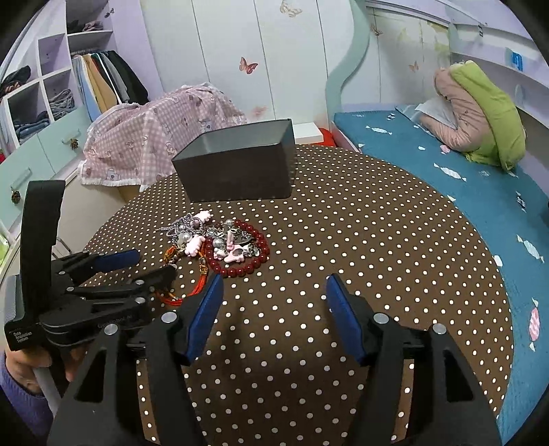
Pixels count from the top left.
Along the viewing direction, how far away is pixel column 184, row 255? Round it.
Around 0.21 m

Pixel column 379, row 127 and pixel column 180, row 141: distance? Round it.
Around 1.09 m

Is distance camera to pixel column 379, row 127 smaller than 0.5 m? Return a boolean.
False

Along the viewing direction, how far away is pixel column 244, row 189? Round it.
Around 0.25 m

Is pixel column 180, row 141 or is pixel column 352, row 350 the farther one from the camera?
Pixel column 180, row 141

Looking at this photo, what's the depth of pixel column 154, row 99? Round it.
Around 1.12 m

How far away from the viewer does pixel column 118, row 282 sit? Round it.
Around 0.19 m

